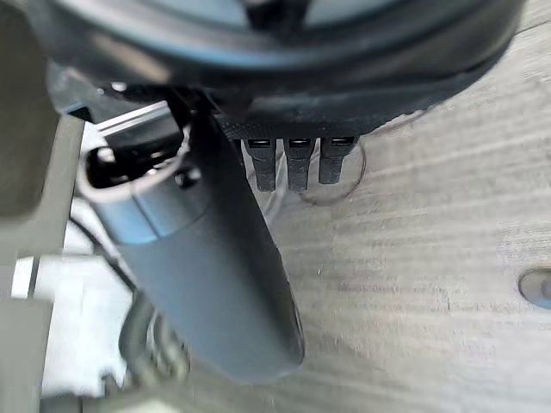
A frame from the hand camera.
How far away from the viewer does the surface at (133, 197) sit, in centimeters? I'd say 4.8 cm.
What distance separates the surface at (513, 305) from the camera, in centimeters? I'd estimate 47.9 cm.
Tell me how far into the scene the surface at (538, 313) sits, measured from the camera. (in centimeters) Depth: 45.8 cm.
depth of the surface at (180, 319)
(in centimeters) Estimated at 6.6 cm.
